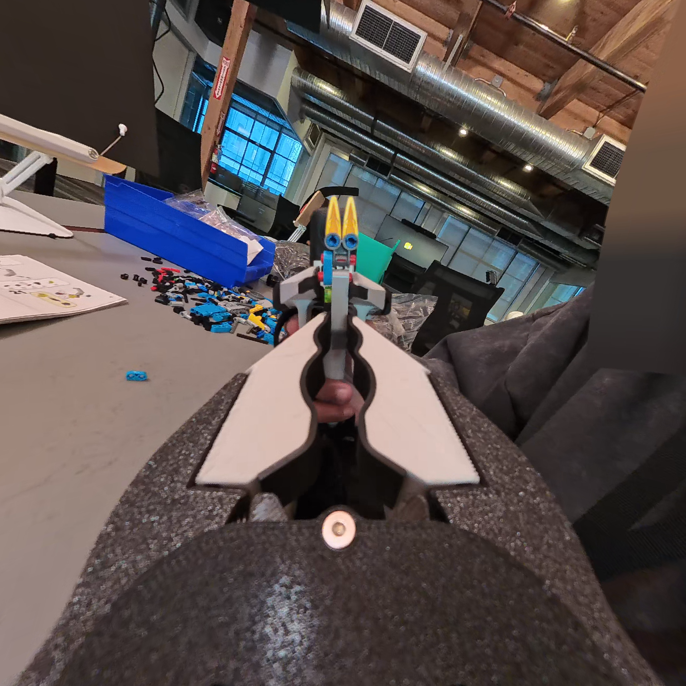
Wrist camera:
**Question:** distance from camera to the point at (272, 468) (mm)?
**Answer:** 65

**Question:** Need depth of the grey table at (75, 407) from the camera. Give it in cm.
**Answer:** 20.9

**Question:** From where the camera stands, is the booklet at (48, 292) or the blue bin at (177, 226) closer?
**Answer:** booklet

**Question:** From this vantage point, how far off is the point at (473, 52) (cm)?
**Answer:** 332.1

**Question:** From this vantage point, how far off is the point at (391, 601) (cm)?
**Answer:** 4.3

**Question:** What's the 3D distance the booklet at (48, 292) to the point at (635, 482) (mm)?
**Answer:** 542

